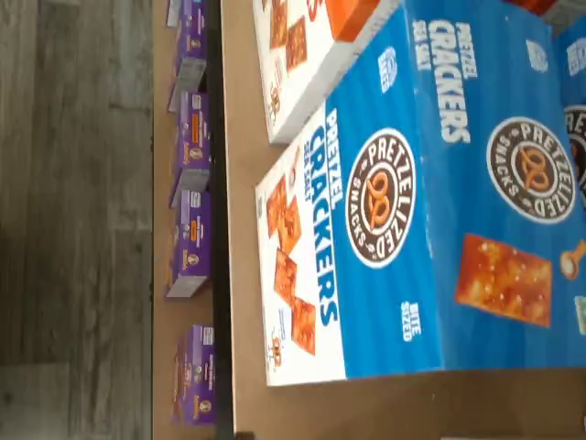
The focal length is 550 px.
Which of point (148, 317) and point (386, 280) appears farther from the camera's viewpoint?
point (148, 317)

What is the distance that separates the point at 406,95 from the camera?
8.30 inches

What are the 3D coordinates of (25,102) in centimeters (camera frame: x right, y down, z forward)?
(-54.2, -25.1, 109.4)

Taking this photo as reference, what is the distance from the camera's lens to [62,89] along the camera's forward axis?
1.13m

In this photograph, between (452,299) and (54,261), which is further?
(54,261)

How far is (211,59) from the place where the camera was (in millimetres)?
487

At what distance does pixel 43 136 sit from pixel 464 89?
105.5 cm

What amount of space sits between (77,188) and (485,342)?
40.57 inches

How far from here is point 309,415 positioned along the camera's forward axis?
0.37m

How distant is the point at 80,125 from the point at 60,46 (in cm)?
18.3

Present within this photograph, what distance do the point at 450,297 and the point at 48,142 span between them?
1.07 metres

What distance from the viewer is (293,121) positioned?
1.267 ft

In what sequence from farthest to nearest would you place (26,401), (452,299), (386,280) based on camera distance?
1. (26,401)
2. (386,280)
3. (452,299)

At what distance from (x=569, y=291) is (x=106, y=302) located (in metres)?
0.96

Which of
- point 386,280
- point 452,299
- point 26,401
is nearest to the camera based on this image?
point 452,299

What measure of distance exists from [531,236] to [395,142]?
0.06m

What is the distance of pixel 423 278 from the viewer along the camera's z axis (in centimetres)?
18.8

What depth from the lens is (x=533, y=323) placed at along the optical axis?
18.2cm

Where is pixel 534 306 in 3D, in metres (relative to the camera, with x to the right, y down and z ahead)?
(0.077, 0.025, 0.184)

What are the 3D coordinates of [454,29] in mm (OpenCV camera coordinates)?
(58, -75, 209)

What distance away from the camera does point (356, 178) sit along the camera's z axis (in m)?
0.24

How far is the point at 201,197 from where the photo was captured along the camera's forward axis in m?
0.86

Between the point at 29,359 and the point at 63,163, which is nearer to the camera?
the point at 29,359
